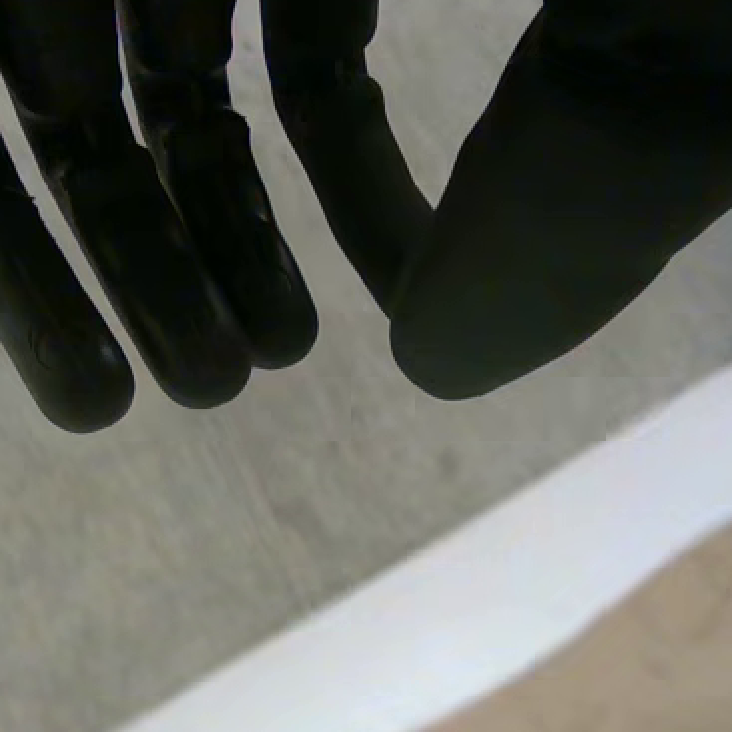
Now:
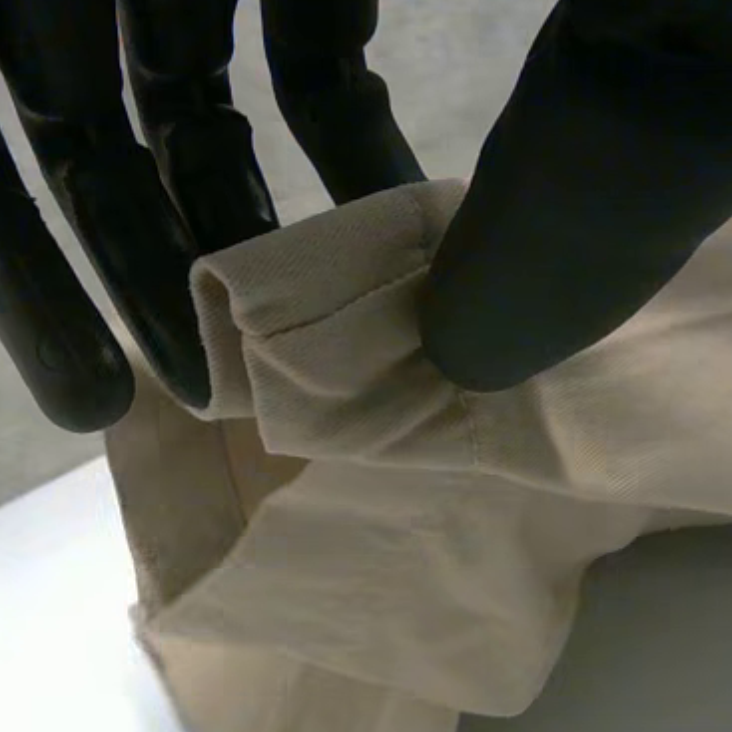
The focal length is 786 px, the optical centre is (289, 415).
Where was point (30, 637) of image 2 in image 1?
out of view
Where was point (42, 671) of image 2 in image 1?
out of view
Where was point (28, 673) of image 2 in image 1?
out of view
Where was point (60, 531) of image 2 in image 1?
out of view
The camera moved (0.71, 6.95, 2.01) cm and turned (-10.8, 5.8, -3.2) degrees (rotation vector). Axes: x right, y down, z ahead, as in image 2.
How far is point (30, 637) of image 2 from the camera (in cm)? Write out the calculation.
In image 1: out of view, so can't triangulate
Depth by eye ≈ 53.8 cm
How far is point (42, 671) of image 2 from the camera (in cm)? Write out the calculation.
In image 1: out of view, so can't triangulate
Depth by eye ≈ 50.1 cm
